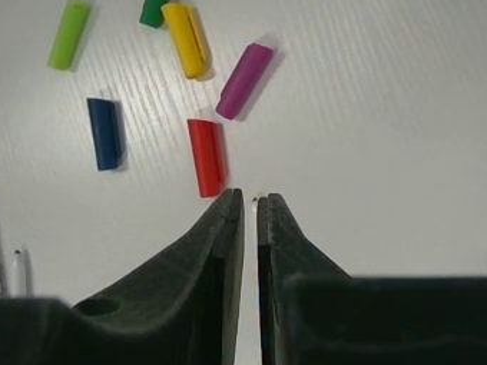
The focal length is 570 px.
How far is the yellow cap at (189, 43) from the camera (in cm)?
30.0
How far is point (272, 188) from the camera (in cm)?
28.6
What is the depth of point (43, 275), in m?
0.335
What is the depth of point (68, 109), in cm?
33.1
